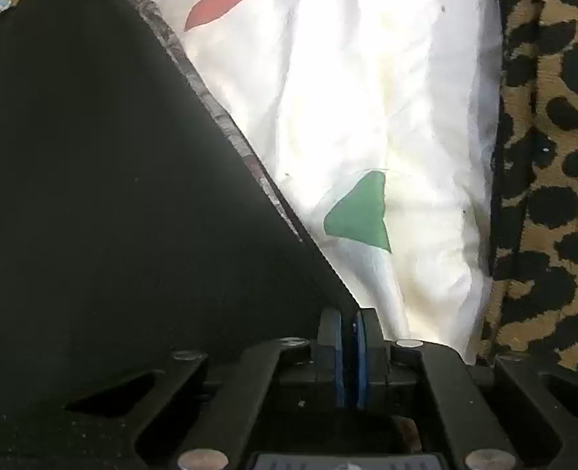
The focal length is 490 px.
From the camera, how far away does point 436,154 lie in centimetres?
21.8

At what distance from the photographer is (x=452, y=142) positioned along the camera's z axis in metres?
0.219

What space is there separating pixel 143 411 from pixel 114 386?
0.013 metres

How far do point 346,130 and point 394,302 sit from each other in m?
0.097

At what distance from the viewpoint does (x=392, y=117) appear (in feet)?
0.772

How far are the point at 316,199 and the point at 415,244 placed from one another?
0.053 m

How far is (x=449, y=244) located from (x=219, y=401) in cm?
13.9

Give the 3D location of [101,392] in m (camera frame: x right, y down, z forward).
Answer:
(-0.035, 0.029, 0.083)

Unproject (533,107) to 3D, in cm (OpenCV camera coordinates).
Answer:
(8.6, -4.5, 15.4)

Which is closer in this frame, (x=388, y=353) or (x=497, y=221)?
(x=388, y=353)

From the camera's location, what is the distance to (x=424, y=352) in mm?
100

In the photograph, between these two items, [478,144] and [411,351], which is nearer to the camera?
[411,351]

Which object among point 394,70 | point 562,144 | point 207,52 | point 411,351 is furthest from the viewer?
point 207,52

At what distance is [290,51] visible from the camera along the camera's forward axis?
0.934ft

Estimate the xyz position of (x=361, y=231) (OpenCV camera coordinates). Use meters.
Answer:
(0.030, -0.002, 0.203)

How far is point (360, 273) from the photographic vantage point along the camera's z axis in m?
0.196

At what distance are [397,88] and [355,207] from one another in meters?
0.076

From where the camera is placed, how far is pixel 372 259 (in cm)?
19.4

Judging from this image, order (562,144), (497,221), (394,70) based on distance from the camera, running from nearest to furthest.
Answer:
(562,144) < (497,221) < (394,70)

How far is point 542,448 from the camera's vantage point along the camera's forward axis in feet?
0.214

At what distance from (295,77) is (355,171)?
0.080 metres

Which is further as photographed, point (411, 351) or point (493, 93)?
point (493, 93)

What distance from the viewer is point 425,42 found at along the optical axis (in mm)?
247
